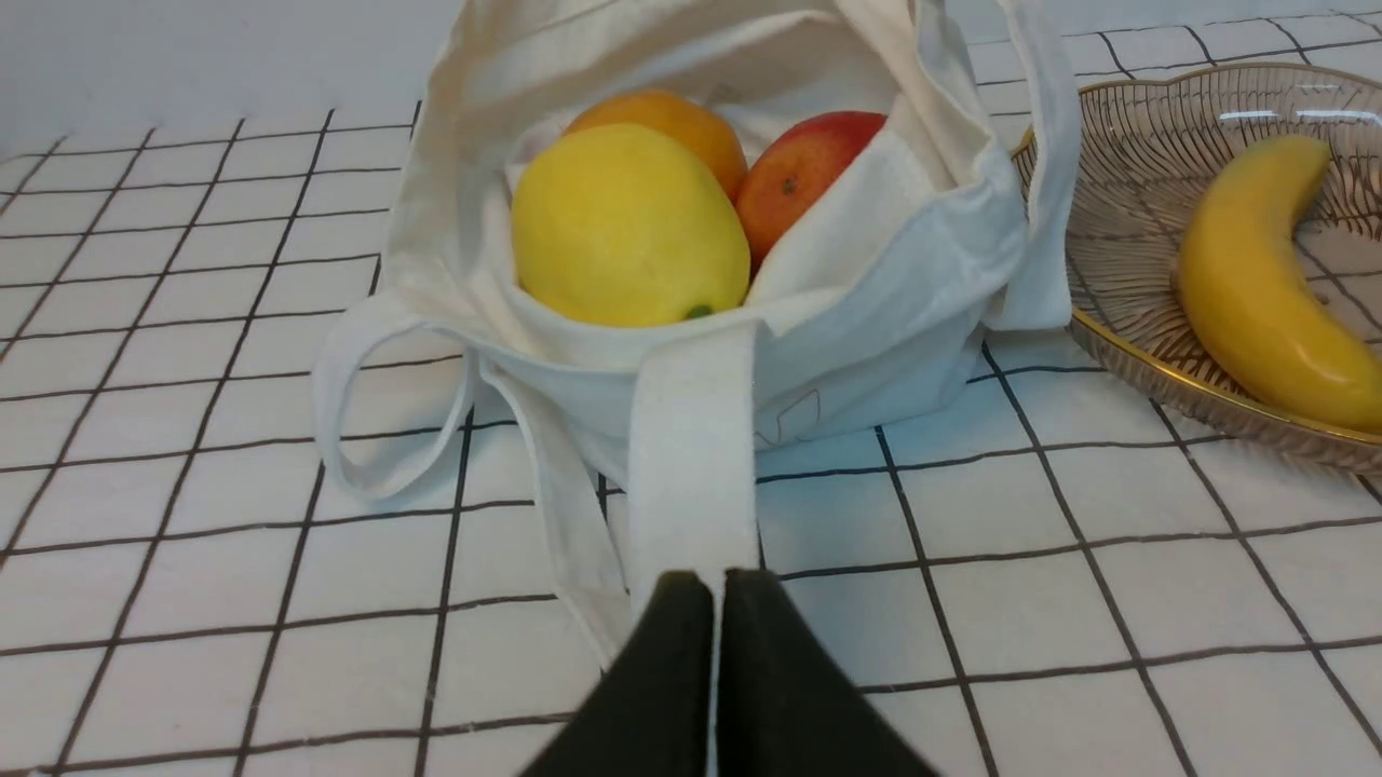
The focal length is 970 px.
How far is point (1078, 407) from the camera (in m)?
0.336
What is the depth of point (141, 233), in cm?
44.7
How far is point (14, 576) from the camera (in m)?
0.298
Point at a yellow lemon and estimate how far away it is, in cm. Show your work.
Pixel: (631, 244)
Edges: (512, 225), (740, 225)
Apparent span = 740 - 512 = 228 px
Physical span ≈ 6.4 cm
Distance from the camera = focal length × physical span / apparent span = 970 × 6.4 / 228 = 27.2 cm
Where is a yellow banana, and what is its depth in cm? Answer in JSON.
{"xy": [1274, 338], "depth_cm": 31.6}
